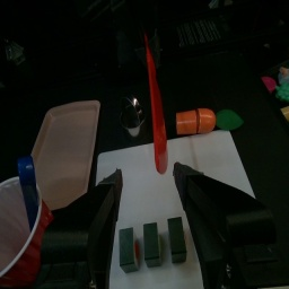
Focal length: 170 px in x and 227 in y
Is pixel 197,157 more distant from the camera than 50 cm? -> No.
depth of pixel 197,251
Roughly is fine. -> 11 cm.
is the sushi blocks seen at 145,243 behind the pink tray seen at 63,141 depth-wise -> No.
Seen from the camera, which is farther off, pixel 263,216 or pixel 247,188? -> Pixel 247,188.
